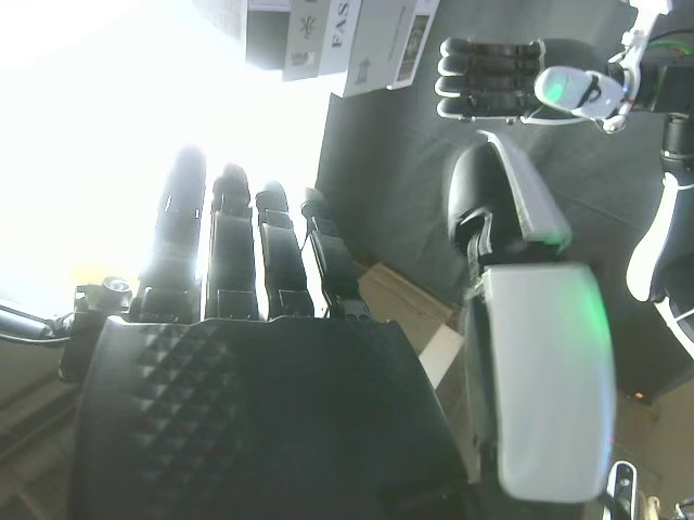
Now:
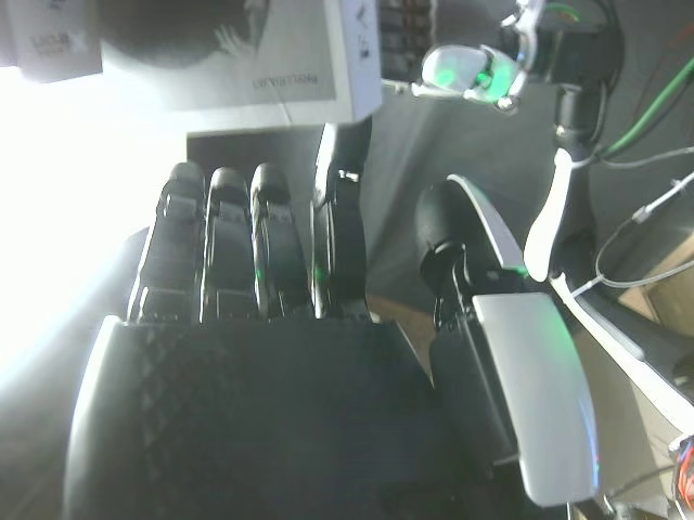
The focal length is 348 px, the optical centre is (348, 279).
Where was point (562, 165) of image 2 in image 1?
[668, 187]
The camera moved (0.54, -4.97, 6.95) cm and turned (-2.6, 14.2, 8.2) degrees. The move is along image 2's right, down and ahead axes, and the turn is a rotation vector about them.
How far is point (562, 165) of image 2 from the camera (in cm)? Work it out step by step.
Same point in image 1: (668, 187)
Lens distortion: too large to triangulate
Depth by eye: about 46.1 cm
